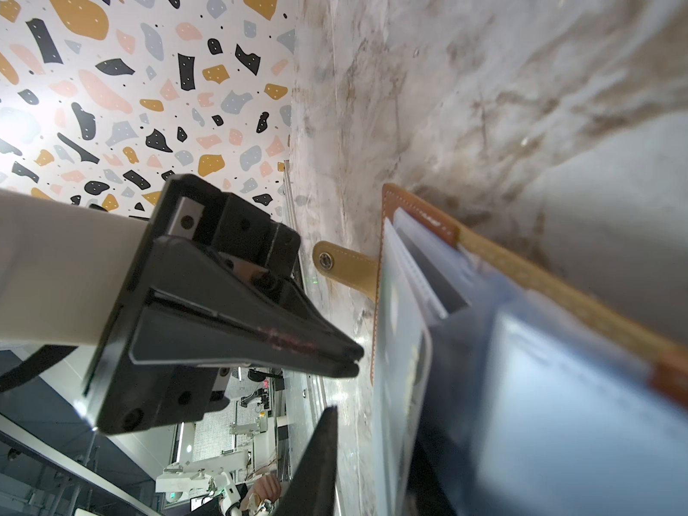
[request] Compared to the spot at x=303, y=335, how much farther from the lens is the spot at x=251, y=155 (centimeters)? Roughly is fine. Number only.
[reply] 53
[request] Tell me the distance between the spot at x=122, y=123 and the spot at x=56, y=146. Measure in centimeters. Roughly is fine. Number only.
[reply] 12
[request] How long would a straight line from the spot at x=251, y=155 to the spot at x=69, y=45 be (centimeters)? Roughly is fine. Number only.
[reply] 29
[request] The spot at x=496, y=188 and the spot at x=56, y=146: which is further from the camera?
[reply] spot at x=56, y=146
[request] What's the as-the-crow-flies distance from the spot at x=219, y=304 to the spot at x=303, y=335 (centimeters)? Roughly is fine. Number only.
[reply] 3
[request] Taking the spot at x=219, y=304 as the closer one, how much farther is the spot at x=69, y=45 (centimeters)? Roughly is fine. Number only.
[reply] 36
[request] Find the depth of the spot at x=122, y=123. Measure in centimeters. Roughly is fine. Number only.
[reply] 54
